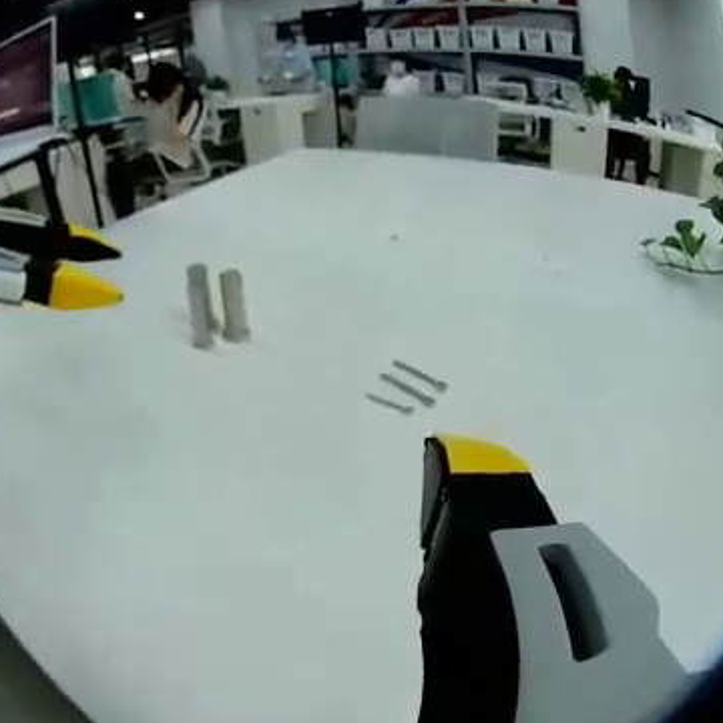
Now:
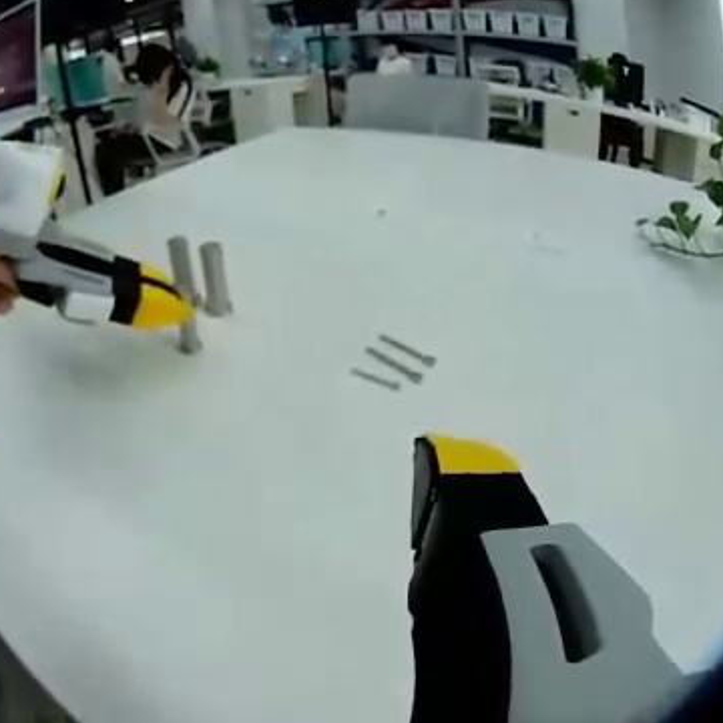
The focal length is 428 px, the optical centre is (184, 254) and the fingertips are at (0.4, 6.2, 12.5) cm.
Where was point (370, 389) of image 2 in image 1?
[384, 413]
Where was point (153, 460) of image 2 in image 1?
[171, 478]
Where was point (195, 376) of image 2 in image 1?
[214, 399]
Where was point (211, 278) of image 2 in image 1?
[230, 304]
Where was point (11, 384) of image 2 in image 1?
[23, 398]
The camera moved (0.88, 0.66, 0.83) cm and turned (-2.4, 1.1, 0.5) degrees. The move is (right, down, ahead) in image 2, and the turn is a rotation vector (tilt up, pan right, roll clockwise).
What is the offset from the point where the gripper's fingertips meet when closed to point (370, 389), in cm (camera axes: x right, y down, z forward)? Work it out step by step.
Same point in image 1: (384, 413)
Lens distortion: too large to triangulate
Depth by eye ≈ 26.4 cm
Right of the camera ≈ 12.8 cm
Down from the camera ≈ 9.3 cm
From the fingertips = (right, down, depth) - fingertips = (12.8, 9.3, 26.4) - (0.4, 6.2, 12.5) = (12.4, 3.1, 13.9) cm
Between the fingers? no
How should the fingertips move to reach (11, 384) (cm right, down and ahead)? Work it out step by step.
Same point in image 1: (23, 398)
Lens distortion: too large to triangulate
Depth by eye ≈ 32.9 cm
Right of the camera ≈ -14.7 cm
Down from the camera ≈ 11.0 cm
From the fingertips = (right, down, depth) - fingertips = (-14.7, 11.0, 32.9) - (0.4, 6.2, 12.5) = (-15.1, 4.8, 20.4) cm
Between the fingers? no
